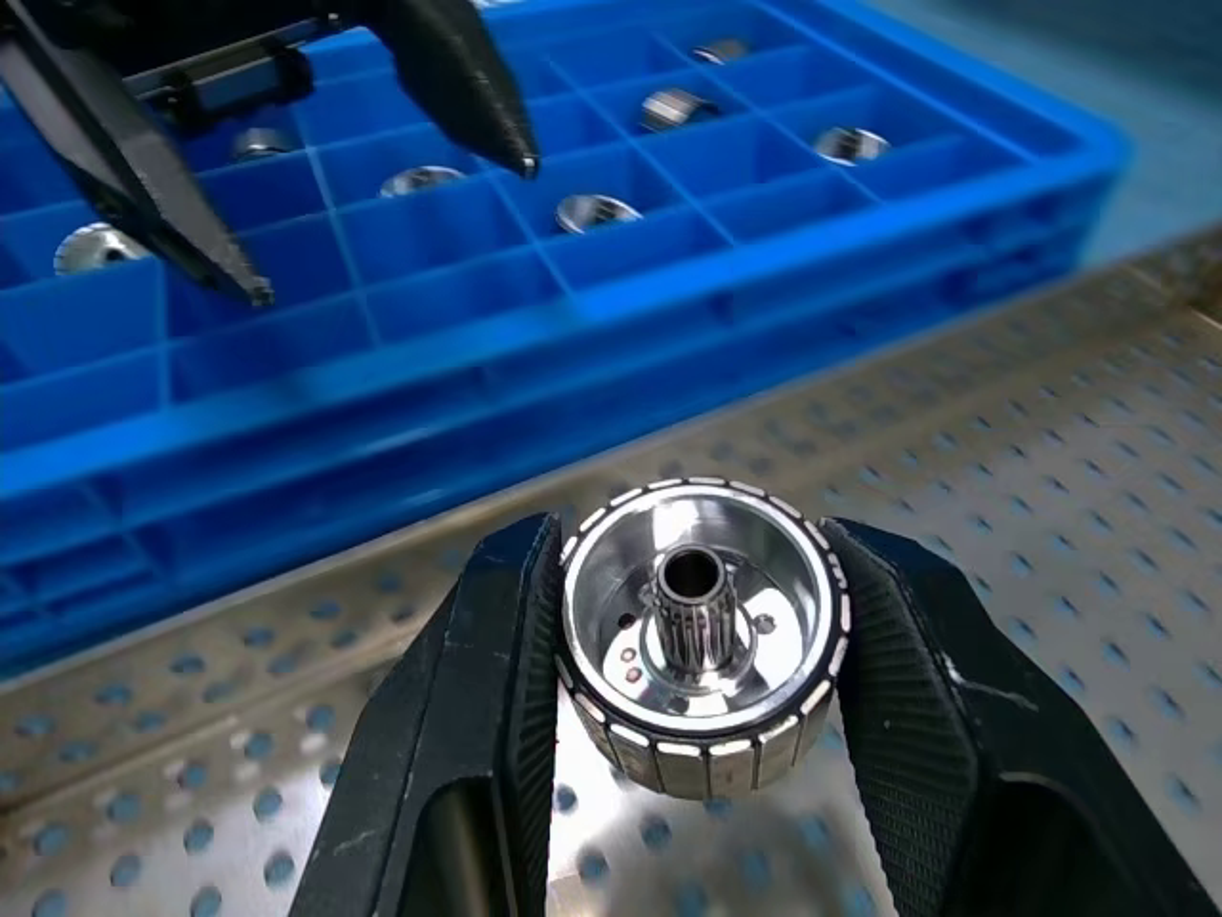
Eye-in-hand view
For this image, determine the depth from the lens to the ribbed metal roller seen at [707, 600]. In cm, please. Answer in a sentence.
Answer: Relative to the camera, the ribbed metal roller seen at [707, 600] sits at a depth of 7.8cm.
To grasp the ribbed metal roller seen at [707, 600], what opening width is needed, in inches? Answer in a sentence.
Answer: The estimated width of the ribbed metal roller seen at [707, 600] is 1.2in.
